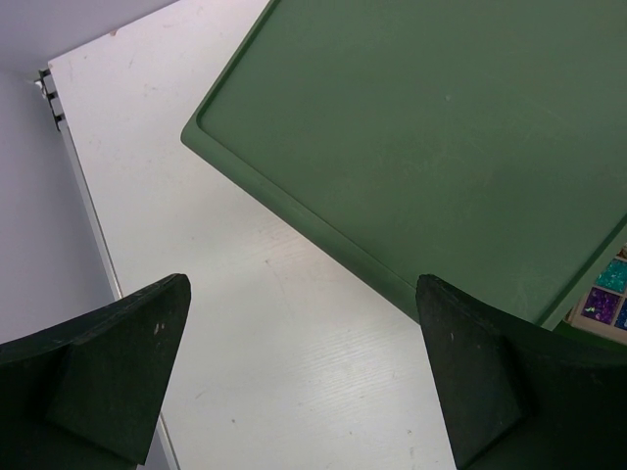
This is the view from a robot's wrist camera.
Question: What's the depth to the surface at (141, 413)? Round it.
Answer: 4 in.

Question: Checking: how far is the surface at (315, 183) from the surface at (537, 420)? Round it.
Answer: About 5 in, straight-line.

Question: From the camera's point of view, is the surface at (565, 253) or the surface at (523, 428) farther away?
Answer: The surface at (565, 253), I'd say.

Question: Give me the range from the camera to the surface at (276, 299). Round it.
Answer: Roughly 16 in.

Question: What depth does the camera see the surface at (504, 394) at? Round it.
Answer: Depth: 3 in.

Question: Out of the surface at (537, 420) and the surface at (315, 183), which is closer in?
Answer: The surface at (537, 420).

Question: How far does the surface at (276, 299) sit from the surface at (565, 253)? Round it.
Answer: My estimate is 12 in.

